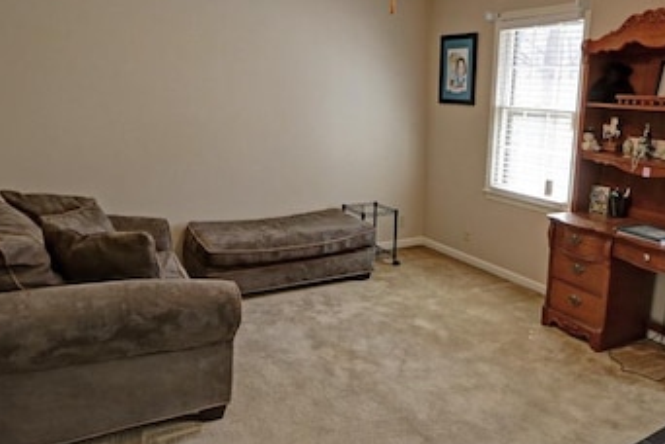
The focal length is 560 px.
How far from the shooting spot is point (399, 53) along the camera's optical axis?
192 inches

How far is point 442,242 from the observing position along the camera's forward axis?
5.15 meters

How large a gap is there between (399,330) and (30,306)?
2022 millimetres

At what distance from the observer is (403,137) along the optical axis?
5081 mm

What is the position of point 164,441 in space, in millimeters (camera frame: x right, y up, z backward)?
(-689, -921, -2479)

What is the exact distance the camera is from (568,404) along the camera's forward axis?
2588 mm

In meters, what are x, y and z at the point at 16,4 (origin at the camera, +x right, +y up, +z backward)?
(-1.92, 1.35, -3.70)

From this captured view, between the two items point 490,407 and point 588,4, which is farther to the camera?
point 588,4

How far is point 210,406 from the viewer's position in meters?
2.56

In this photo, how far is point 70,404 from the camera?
232 centimetres

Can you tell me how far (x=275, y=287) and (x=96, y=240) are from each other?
179 centimetres

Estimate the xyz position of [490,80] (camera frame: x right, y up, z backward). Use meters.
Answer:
(1.29, 1.14, -4.33)

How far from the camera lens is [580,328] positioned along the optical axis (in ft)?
10.5

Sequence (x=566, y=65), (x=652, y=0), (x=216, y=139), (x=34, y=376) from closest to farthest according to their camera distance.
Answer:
(x=34, y=376)
(x=652, y=0)
(x=566, y=65)
(x=216, y=139)

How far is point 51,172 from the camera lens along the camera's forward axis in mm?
3969

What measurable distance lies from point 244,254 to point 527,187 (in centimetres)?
217

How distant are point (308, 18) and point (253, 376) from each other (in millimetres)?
2844

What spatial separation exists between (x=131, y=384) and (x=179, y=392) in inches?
7.9

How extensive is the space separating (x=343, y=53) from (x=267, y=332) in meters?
2.43

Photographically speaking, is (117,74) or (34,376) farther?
(117,74)

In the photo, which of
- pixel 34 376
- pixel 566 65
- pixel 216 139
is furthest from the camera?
pixel 216 139

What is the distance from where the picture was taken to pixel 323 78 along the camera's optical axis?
182 inches

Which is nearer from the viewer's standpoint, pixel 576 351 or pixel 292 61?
pixel 576 351
